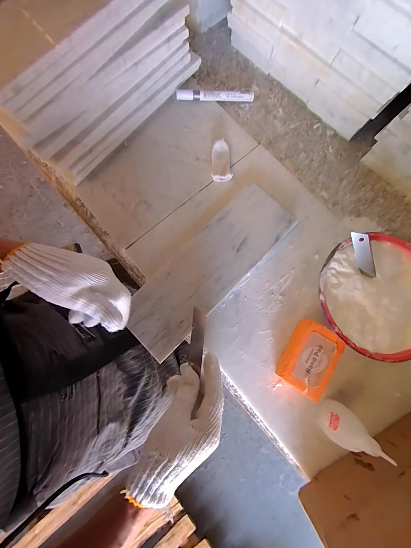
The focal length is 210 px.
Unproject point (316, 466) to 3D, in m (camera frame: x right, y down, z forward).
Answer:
(0.154, 0.267, 0.297)

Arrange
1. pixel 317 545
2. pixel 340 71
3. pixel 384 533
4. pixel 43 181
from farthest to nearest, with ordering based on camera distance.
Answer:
pixel 43 181
pixel 317 545
pixel 340 71
pixel 384 533

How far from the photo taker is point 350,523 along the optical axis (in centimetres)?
22.2

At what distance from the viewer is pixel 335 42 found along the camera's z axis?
12.12 inches

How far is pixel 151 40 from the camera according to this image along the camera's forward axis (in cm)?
31.0

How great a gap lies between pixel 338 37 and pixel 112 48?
0.313m

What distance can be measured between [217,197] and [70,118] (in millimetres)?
240

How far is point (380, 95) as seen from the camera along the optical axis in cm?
30.9

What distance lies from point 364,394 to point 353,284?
16.2cm

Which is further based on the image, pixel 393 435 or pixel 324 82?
pixel 324 82

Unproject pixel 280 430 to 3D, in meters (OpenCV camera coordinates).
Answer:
(0.107, 0.223, 0.304)

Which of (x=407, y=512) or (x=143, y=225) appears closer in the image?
(x=407, y=512)

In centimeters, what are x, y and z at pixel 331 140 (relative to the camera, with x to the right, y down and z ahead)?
(23.2, -24.6, 39.3)

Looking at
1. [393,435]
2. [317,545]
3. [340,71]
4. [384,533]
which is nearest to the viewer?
[384,533]

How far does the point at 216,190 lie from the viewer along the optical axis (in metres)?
0.365

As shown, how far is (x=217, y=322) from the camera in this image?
0.327 meters

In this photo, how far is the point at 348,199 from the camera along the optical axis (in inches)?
14.78

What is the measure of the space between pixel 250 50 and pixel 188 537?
5.000 ft

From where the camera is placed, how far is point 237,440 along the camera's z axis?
1017mm

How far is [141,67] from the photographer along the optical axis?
1.066 ft

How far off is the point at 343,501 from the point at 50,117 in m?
0.598

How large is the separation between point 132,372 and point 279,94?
1.960 feet

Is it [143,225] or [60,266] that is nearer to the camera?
[60,266]
